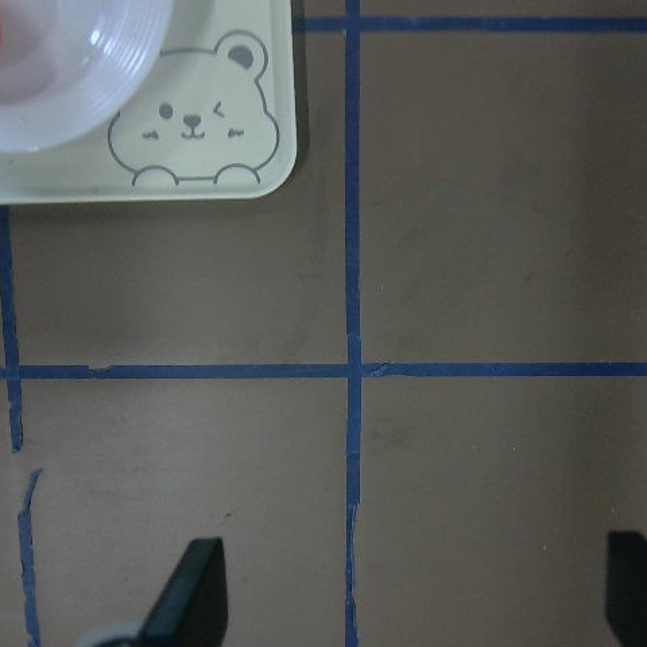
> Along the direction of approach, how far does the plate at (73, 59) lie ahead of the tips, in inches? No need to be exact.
approximately 11 inches
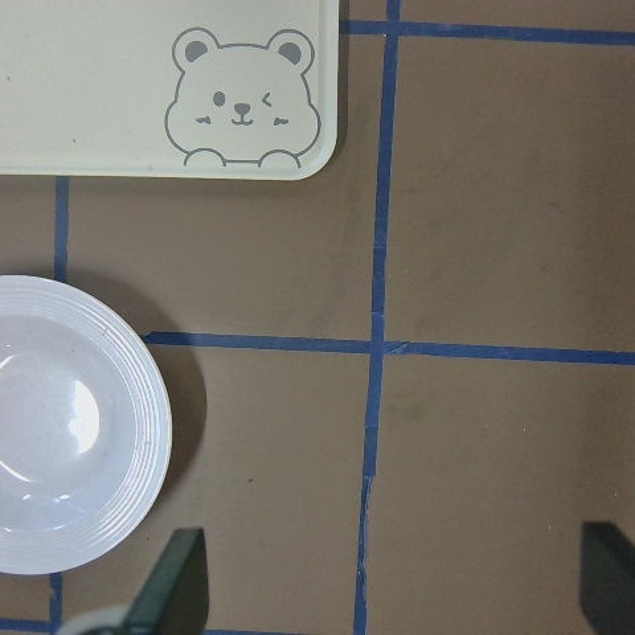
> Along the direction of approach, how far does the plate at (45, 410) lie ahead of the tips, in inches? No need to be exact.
approximately 12 inches
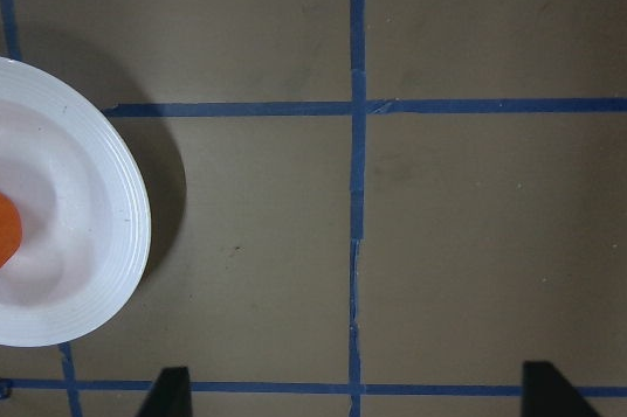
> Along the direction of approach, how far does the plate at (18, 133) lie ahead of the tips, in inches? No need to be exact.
approximately 10 inches
